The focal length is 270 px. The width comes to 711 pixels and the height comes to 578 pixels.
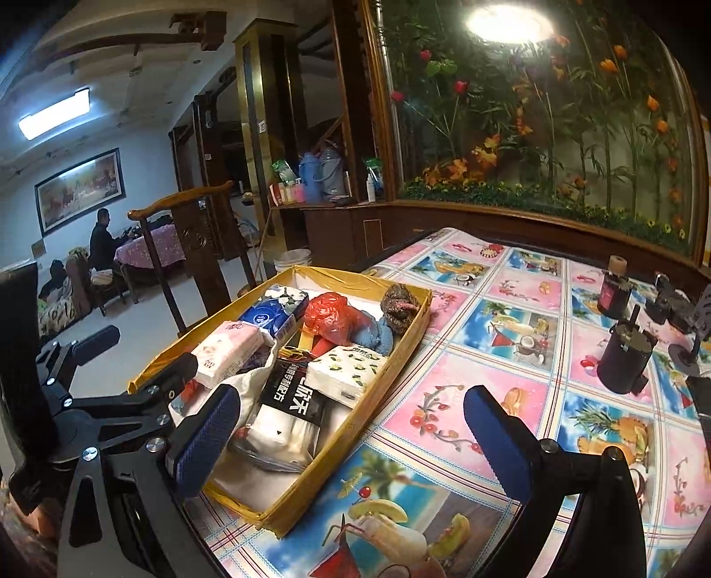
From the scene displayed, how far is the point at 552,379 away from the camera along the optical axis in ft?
0.741

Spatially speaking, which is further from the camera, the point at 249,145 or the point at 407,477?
the point at 249,145

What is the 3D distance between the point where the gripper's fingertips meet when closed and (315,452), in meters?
0.111

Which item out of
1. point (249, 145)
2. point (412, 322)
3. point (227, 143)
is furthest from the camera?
point (227, 143)

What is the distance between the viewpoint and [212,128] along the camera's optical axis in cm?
282.0

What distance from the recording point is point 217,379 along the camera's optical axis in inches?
8.52

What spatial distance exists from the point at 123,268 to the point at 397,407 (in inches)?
145.18

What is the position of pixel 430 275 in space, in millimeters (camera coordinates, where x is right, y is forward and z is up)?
(144, 481, 58)

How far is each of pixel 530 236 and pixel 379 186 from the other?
0.919 metres

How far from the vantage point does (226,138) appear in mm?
3418

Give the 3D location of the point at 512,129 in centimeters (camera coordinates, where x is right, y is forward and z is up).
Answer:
(76.4, 92.3, 84.3)

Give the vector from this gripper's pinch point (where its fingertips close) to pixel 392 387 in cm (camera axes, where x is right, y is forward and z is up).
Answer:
(4.0, 13.3, -4.3)

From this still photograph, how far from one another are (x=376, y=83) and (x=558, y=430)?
1.710 meters

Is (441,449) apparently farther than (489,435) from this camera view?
Yes

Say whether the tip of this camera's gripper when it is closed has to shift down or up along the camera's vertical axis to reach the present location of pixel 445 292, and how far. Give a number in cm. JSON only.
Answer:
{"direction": "up", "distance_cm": 5.9}

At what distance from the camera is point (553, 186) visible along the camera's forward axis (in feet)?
3.102

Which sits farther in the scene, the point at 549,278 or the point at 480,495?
the point at 549,278

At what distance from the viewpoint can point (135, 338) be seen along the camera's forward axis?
1.950 m

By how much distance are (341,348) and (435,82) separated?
1.524m

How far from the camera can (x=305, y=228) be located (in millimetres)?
2217

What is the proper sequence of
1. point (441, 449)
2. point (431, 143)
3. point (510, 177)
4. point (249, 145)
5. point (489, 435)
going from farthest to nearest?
point (249, 145) → point (431, 143) → point (510, 177) → point (441, 449) → point (489, 435)

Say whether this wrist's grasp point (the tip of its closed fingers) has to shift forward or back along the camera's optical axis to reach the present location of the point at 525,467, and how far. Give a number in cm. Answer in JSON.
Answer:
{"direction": "back", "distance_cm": 7.2}

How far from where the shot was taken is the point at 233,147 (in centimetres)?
356.5

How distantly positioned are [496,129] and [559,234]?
1.920ft

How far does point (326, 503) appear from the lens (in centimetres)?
16.0

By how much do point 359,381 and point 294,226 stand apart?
214.7 cm

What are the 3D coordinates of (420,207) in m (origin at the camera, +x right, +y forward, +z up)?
(0.378, 1.388, 0.541)
